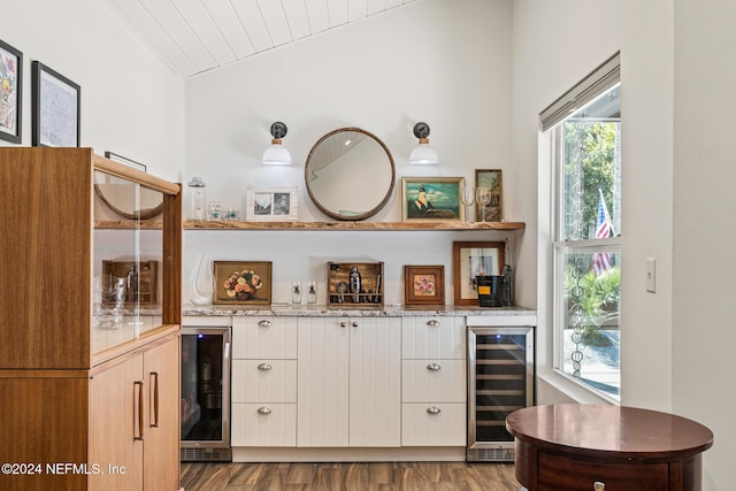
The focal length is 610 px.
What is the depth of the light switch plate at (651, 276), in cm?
217.0
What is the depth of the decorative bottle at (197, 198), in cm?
404.3
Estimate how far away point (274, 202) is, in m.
4.031
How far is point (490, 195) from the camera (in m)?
4.078
